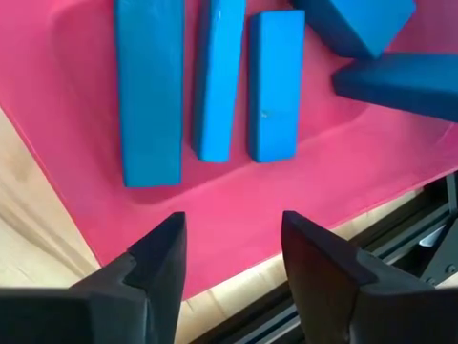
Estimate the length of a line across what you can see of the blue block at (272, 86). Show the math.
Real span ≈ 2.5 cm
Edges: (249, 86), (300, 86)
Apparent span = 300 - 249 = 51 px
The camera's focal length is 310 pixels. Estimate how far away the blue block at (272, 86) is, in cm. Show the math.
Distance = focal length · real span / apparent span = 310 · 2.5 / 51 = 15.2 cm
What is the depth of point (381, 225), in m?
0.228
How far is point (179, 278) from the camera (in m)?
0.094
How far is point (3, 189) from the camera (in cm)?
15.2
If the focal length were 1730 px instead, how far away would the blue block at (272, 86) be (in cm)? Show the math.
Distance = focal length · real span / apparent span = 1730 · 2.5 / 51 = 84.8 cm
